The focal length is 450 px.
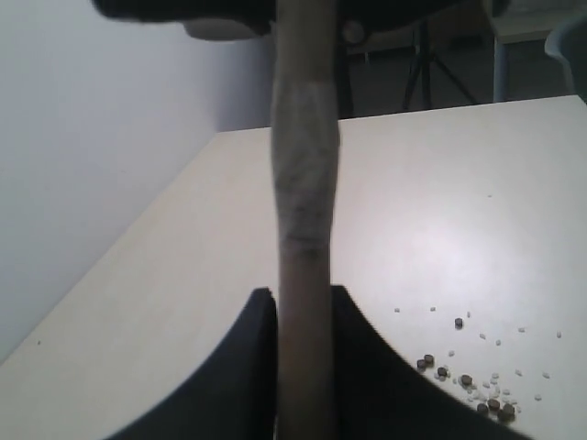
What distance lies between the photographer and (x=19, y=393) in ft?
1.43

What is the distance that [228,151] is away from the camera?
0.90m

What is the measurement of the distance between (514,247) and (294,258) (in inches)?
18.07

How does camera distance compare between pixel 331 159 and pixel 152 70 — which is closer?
pixel 331 159

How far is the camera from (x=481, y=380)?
352 mm

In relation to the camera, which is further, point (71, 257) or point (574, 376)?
point (71, 257)

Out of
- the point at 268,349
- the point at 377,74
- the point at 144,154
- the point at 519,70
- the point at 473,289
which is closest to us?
the point at 268,349

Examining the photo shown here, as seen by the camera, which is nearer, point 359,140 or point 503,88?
point 359,140

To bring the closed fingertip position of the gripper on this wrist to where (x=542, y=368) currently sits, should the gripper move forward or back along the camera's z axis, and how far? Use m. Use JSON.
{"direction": "forward", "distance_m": 0.231}

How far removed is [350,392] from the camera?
0.236ft

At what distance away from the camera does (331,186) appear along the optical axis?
8.7 centimetres

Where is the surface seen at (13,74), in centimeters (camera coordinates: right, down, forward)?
(-30.7, -13.8, 50.3)

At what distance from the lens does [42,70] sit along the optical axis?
21.49 inches

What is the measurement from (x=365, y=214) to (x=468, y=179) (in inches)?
6.11

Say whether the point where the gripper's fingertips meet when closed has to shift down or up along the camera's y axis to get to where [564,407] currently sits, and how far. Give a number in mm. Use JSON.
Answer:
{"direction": "down", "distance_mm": 115}

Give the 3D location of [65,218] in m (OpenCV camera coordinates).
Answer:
(-0.283, 0.024, 0.569)

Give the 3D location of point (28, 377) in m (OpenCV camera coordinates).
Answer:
(-0.261, 0.176, 0.452)

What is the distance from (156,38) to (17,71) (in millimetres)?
310

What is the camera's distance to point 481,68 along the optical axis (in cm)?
277.1

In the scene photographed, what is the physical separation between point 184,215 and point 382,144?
1.163ft

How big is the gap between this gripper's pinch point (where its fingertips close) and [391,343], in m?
0.31

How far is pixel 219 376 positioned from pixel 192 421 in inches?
0.53

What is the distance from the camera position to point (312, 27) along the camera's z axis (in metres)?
0.08

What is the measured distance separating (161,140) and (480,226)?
0.53m

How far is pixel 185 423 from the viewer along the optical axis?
0.06 metres

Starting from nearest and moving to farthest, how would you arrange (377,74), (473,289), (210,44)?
(473,289) < (210,44) < (377,74)

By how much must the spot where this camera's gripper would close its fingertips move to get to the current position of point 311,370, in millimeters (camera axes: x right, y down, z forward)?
(2, 0, -34)
